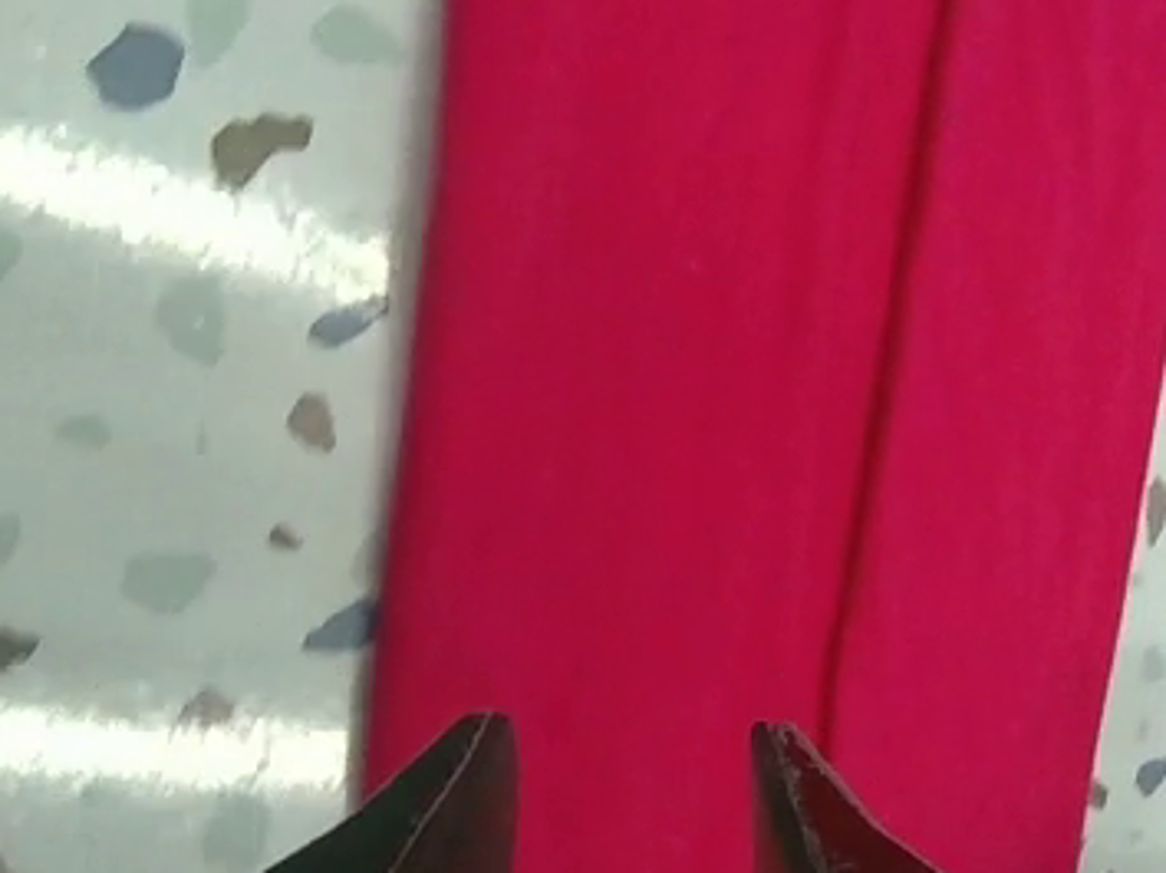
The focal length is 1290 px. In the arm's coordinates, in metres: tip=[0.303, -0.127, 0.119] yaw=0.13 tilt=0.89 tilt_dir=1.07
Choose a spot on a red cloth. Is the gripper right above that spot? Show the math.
Red cloth: at (834, 18)
Where the gripper would land: (293, 583)
Offset right in the picture ≈ 0.123 m
Offset up in the picture ≈ 0.115 m
Picture right, in the arm's axes = (cos(yaw), sin(yaw)) = (cos(0.13), sin(0.13)) = (0.992, 0.130)
Picture up, in the arm's axes = (-sin(yaw), cos(yaw)) = (-0.130, 0.992)
Move = offset right × picture right + offset up × picture up = 0.123 × (0.992, 0.130) + 0.115 × (-0.130, 0.992) = (0.107, 0.130) m
Goal = tip + move = (0.303, -0.127) + (0.107, 0.130) = (0.410, 0.003) m
Length of the move = √(0.107² + 0.130²) = 0.168 m
Lined up (within 0.02 m)? 0.168 ≥ 0.02, so no
